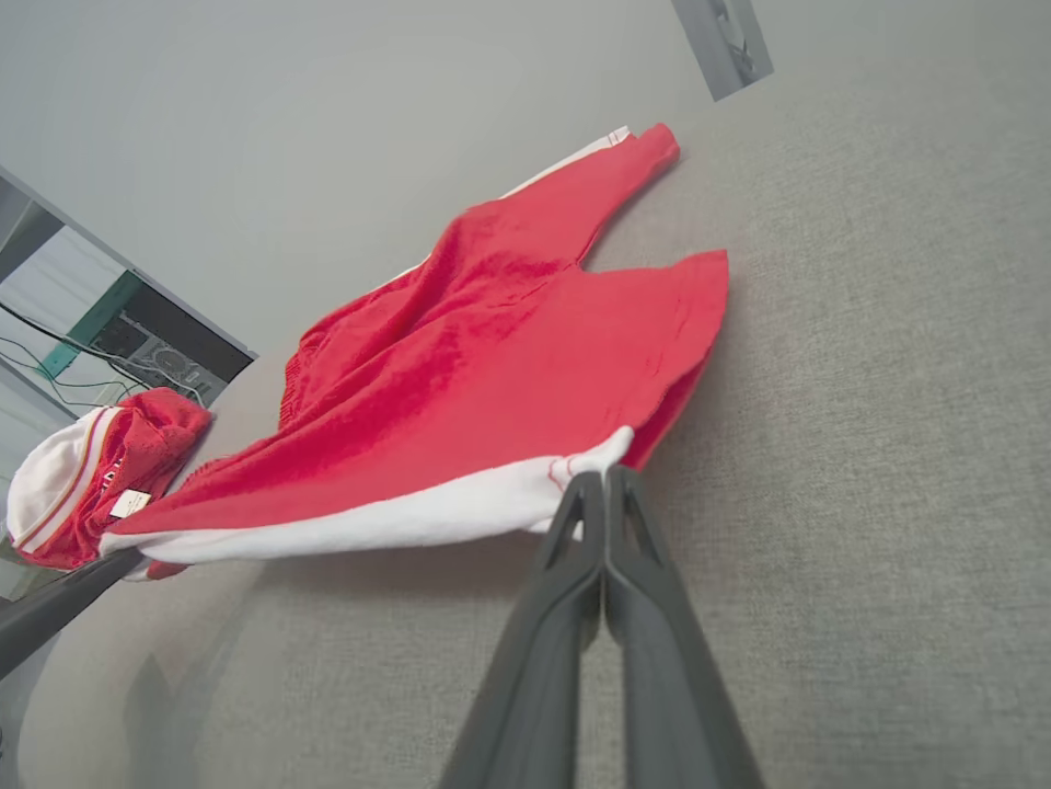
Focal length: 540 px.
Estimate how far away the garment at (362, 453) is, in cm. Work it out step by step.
Real span: about 25.9 cm
Edge pixels: (183, 563), (670, 267)
Apparent span = sqrt((670 - 183)^2 + (563 - 267)^2) = 570 px
Distance = focal length * real span / apparent span = 540 * 25.9 / 570 = 24.5 cm
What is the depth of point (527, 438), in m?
0.21
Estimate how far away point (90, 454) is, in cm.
50.1
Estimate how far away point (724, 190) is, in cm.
27.5
